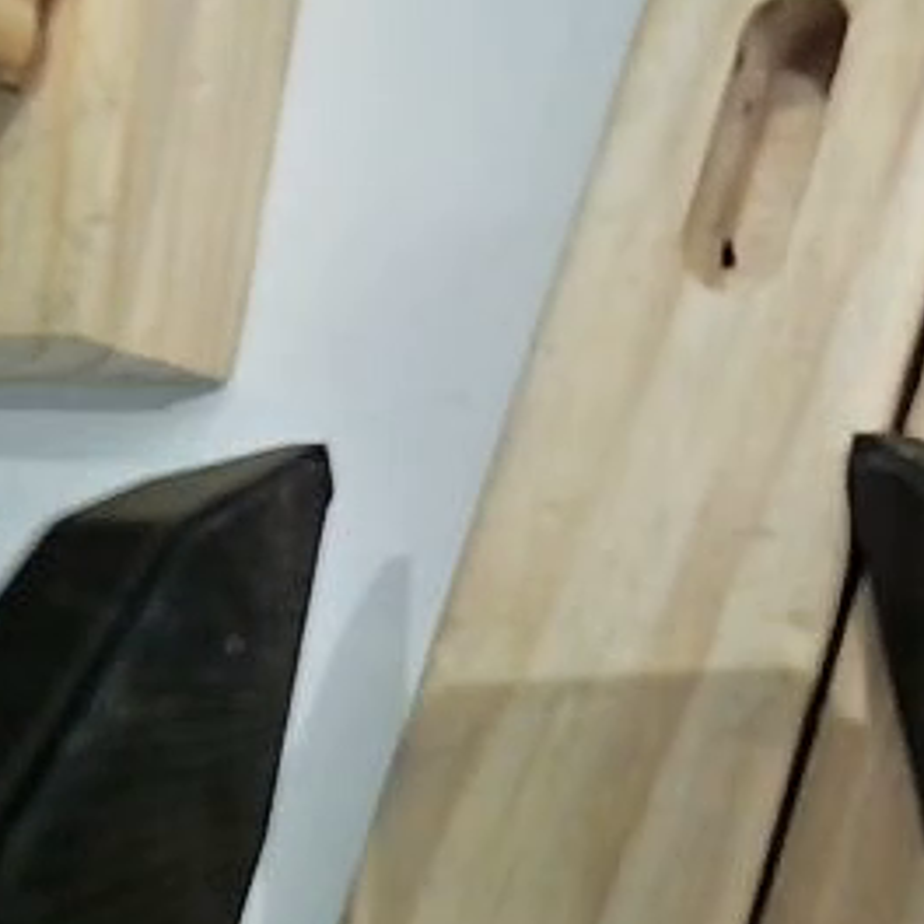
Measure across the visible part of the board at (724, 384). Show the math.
True size ≈ 3.6 cm
Edges: (545, 331), (867, 426)
Apparent size = √((867 − 545)² + (426 − 331)²) = 336 px
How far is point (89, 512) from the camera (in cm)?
7.4
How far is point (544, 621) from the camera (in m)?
0.11
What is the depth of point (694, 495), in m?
0.11
